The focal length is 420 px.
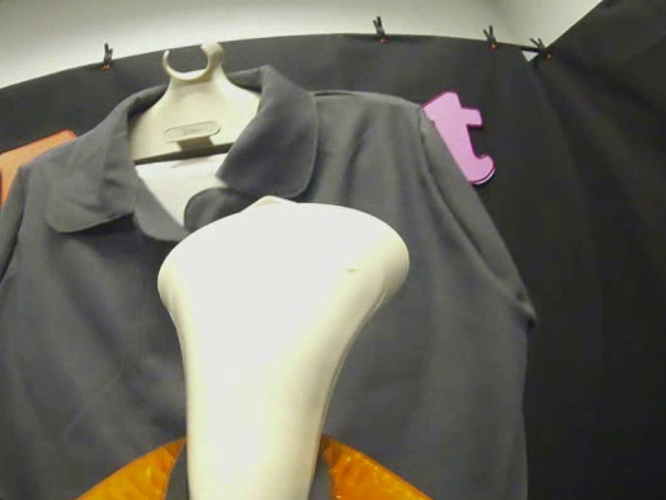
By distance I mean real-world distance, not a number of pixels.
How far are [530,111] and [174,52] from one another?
1042 millimetres

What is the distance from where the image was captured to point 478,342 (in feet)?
0.847

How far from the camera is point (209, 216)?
291 mm

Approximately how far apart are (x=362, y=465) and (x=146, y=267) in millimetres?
232

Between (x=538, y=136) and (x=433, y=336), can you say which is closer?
(x=433, y=336)

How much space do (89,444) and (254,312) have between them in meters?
0.241

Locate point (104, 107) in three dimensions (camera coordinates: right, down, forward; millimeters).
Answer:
(-613, -472, 970)

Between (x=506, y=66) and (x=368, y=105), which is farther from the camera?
(x=506, y=66)

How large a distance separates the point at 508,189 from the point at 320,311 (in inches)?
39.68

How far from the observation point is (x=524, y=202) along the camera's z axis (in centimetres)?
99.2

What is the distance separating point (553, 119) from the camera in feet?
3.459

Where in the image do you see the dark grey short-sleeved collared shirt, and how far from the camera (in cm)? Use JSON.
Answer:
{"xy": [85, 338], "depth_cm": 26.4}

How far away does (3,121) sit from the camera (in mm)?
929

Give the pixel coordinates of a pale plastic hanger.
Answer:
(197, 112)

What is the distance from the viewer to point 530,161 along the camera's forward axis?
1.017m

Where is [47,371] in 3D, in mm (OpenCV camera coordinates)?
(-213, 107, 250)

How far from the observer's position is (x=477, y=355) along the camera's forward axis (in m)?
0.256

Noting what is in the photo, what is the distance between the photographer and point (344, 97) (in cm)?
35.5

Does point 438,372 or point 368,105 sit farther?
point 368,105
